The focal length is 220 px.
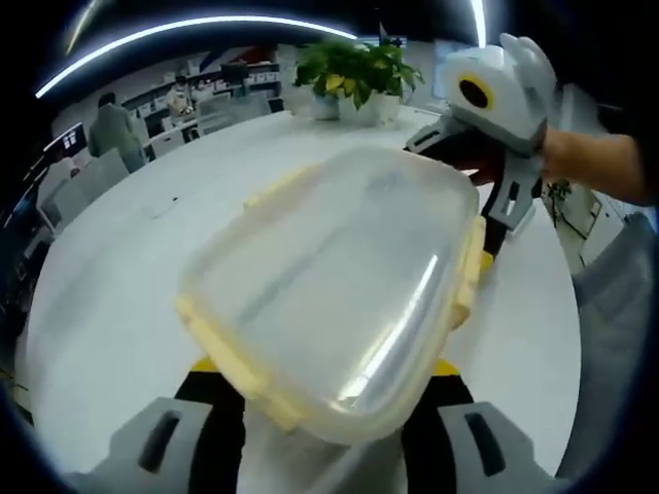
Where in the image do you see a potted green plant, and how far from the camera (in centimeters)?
(355,77), 44.8 centimeters

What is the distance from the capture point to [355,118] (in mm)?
591

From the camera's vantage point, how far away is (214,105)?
2.001 meters

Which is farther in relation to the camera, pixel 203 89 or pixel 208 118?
pixel 203 89

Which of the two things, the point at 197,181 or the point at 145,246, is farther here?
the point at 197,181

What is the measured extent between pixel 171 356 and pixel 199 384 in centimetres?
8.0

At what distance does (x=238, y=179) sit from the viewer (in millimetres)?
322

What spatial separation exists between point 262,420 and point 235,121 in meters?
3.003

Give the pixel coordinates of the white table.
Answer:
(113,278)

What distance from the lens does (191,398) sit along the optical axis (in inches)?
2.39

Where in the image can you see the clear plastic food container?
(330, 278)

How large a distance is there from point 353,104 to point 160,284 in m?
0.667

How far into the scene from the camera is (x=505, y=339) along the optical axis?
0.119 metres

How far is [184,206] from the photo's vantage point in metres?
0.275

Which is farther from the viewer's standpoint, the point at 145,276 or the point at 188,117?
the point at 188,117

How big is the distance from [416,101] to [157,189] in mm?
4025

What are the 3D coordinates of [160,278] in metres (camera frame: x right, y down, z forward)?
(-0.171, 0.024, 0.174)

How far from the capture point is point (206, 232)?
0.223 meters

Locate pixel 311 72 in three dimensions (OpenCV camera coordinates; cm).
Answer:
(-4.7, -56.7, 49.7)

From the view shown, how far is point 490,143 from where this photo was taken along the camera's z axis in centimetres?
12.4
